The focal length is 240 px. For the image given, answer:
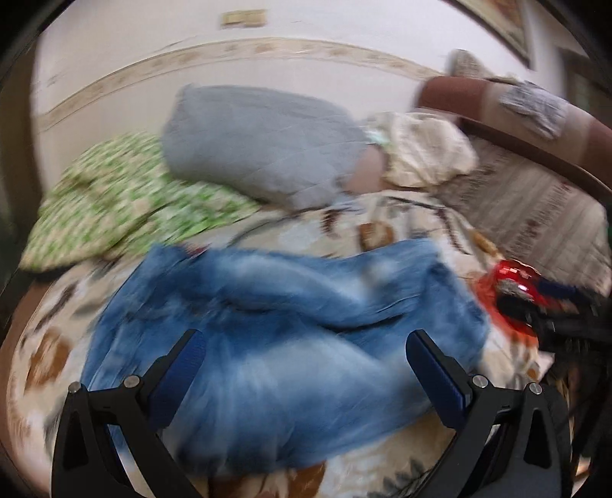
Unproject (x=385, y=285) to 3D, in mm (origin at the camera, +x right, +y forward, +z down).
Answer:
(115, 321, 32)

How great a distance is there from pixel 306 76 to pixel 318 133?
1.424 ft

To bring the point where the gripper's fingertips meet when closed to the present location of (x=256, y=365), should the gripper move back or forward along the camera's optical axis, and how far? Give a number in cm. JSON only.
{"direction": "forward", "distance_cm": 10.4}

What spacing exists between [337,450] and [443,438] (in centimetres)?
12.7

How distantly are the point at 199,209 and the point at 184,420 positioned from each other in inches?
18.99

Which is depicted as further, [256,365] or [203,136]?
[203,136]

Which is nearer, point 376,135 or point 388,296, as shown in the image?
point 388,296

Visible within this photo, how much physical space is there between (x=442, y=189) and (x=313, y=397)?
0.80 meters

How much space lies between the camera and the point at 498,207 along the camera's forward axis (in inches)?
19.33

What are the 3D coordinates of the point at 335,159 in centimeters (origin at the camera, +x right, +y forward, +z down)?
(8.2, 57.6, -27.2)

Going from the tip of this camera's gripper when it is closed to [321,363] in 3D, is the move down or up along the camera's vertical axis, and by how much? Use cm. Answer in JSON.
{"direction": "down", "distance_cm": 7.2}

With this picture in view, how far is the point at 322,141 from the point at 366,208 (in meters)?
0.22

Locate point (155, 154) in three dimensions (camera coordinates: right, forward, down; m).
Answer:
(-0.401, 0.488, -0.290)

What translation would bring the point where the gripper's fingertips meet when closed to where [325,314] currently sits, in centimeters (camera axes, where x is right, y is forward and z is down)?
(2.6, 15.8, 2.9)

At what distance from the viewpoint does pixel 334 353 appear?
0.24 m

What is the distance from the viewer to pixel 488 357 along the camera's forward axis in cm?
24.8

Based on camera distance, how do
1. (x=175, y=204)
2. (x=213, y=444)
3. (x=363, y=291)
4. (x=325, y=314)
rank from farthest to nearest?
1. (x=175, y=204)
2. (x=363, y=291)
3. (x=325, y=314)
4. (x=213, y=444)

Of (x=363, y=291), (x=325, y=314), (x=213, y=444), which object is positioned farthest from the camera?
(x=363, y=291)

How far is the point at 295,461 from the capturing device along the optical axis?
0.16 m

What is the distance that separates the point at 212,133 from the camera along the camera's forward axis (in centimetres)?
52.0

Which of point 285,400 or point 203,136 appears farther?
point 203,136

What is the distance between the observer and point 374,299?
0.32 m

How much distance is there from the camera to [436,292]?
12.19 inches

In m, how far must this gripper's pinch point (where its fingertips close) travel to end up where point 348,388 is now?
0.13

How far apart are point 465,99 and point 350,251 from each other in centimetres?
83.9

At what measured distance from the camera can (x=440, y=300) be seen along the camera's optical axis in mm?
303

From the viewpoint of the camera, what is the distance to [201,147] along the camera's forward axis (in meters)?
0.51
